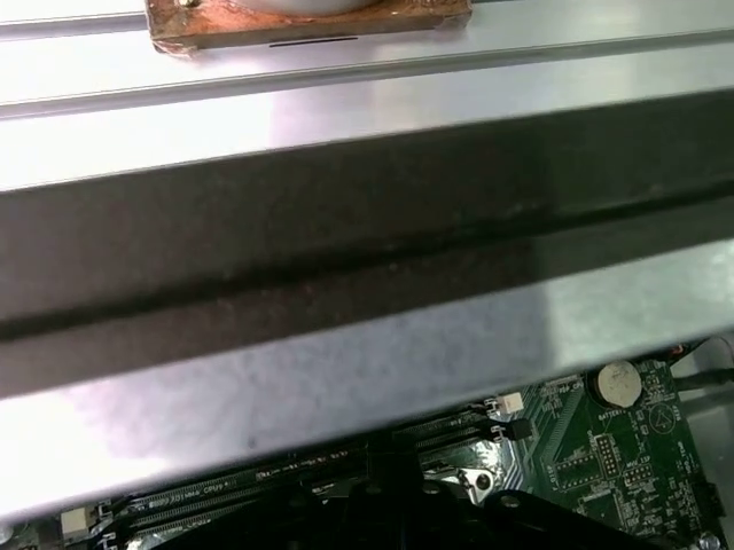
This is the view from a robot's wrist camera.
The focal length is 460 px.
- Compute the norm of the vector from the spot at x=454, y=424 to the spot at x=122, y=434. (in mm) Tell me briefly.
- The distance separating the spot at x=454, y=424 and the spot at x=122, y=434 is roughly 164 millimetres.
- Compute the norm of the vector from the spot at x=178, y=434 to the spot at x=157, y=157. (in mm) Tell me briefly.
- The distance separating the spot at x=178, y=434 and the spot at x=157, y=157 is roughly 202 millimetres.
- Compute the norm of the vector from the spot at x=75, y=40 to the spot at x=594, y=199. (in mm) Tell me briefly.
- The distance separating the spot at x=75, y=40 and the spot at x=594, y=199 is roughly 249 millimetres.
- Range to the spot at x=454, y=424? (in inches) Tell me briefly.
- The camera sees the spot at x=454, y=424 at a depth of 6.9 inches.
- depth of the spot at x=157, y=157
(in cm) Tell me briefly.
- From the lens, the spot at x=157, y=157 is about 20.1 centimetres away.
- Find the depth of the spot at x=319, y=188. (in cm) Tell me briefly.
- The range from the camera to the spot at x=319, y=188 is 2.9 centimetres.
